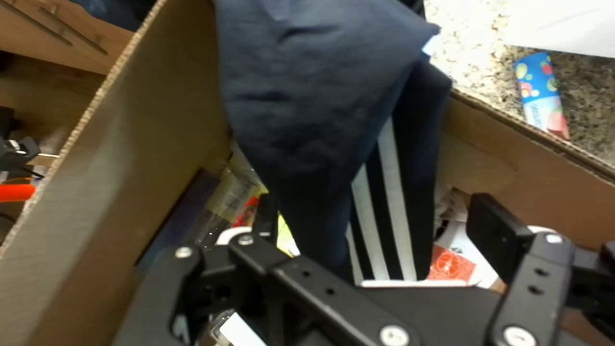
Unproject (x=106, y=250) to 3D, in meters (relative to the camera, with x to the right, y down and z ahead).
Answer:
(-0.151, 0.057, 0.263)

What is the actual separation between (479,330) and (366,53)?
0.356 ft

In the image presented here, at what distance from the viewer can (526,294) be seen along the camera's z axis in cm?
8.2

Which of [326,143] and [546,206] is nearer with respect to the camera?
[326,143]

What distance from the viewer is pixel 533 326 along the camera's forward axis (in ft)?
0.232

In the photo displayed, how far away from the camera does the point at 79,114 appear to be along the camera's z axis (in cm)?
130.8

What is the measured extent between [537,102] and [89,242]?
43.9 centimetres

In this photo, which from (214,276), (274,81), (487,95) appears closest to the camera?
(214,276)

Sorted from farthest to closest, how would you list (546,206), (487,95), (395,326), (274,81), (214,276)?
(487,95) > (546,206) > (274,81) > (214,276) > (395,326)

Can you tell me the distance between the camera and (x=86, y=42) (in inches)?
33.75

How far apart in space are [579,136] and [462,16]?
0.196 metres

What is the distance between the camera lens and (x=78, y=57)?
41.07 inches

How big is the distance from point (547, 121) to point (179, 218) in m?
0.396

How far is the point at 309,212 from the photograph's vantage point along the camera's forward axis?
17.8 cm

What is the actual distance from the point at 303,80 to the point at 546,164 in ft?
0.438

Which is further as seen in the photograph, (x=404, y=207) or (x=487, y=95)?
(x=487, y=95)

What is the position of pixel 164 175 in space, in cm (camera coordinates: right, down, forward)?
(-11.7, 0.1, 28.4)

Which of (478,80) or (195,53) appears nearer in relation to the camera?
(195,53)

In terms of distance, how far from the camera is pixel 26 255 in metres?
0.186

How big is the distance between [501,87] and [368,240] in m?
0.307

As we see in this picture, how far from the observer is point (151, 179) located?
26.9 centimetres

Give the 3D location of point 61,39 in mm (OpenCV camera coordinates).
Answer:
(-621, -339, 884)

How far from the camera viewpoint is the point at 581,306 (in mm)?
114
